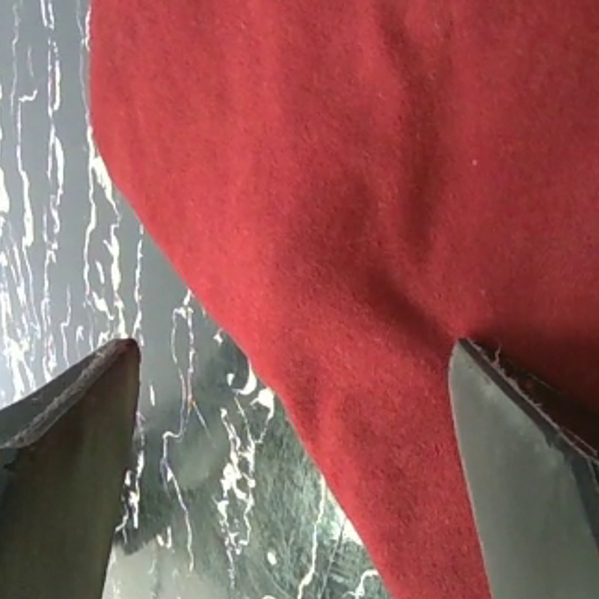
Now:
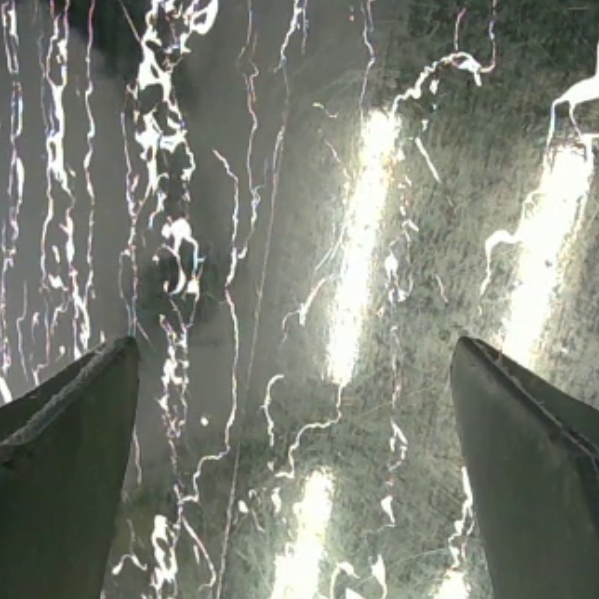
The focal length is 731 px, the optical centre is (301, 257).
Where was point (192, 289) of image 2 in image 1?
[265, 401]
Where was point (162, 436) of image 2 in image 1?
[219, 541]
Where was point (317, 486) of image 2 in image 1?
out of view
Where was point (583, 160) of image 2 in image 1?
out of view
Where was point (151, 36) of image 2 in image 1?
hidden
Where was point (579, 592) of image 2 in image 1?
on the gripper
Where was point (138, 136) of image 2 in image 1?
hidden
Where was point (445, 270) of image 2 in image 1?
out of view
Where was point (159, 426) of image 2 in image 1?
[215, 528]
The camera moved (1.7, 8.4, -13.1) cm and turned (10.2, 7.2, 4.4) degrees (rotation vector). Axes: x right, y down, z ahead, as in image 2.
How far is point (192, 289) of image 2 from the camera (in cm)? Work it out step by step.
In image 1: (265, 401)
Lens distortion: small
Without the rotation = (265, 401) rotated by (-10.2, -7.2, -4.4) degrees = (184, 552)
Disparity in y = 552 − 289 = 263 px
Pixels from centre = 552 − 257 = 295 px
Depth = (focal length × move down − pixels from centre × move ahead) / disparity = (731 × 8.4 − 295 × (-13.1)) / 263 = (6140.4 − (-3864.5)) / 263 = 10004.9 / 263 = 38.0 cm
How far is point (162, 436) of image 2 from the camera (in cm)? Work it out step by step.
In image 1: (219, 541)
Lens distortion: small
Without the rotation = (219, 541) rotated by (-10.2, -7.2, -4.4) degrees = (142, 722)
Disparity in y = 722 − 436 = 286 px
Pixels from centre = 722 − 257 = 465 px
Depth = (focal length × move down − pixels from centre × move ahead) / disparity = (731 × 8.4 − 465 × (-13.1)) / 286 = (6140.4 − (-6091.5)) / 286 = 12231.9 / 286 = 42.8 cm
